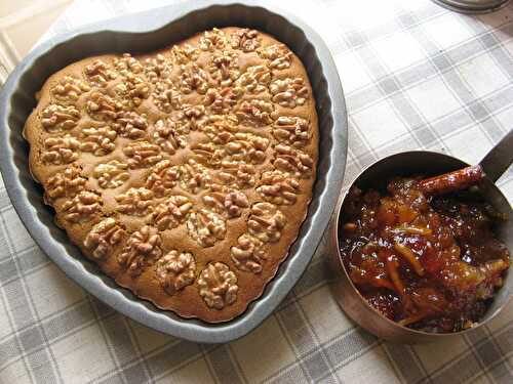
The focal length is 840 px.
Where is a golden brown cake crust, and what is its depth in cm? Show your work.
Location: (182, 165)
Edge pixels: (24, 130), (311, 196)
Size in the image = sqrt((311 - 24)^2 + (196 - 130)^2) = 294 px
True size ≈ 22.1 cm
Depth = focal length * true size / size in the image = 840 * 22.1 / 294 = 63.1 cm
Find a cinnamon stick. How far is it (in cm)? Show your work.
Location: (451, 180)
Edge pixels: (420, 188), (483, 172)
Size in the image = sqrt((483 - 420)^2 + (188 - 172)^2) = 65 px
True size ≈ 4.7 cm
Depth = focal length * true size / size in the image = 840 * 4.7 / 65 = 60.7 cm
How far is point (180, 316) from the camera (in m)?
0.591
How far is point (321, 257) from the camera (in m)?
0.651
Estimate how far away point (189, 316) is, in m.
0.590
